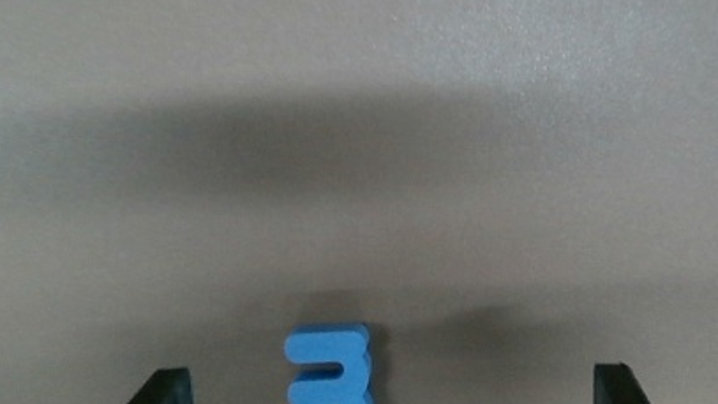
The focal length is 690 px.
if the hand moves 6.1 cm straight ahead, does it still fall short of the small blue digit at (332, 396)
No.
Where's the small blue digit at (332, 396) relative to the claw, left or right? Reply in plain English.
The small blue digit at (332, 396) is positioned to the gripper's left.
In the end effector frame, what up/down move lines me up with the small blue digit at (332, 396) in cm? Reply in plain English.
In end-effector coordinates, the vertical delta from the gripper's pointing axis to the small blue digit at (332, 396) is 2.2 cm down.
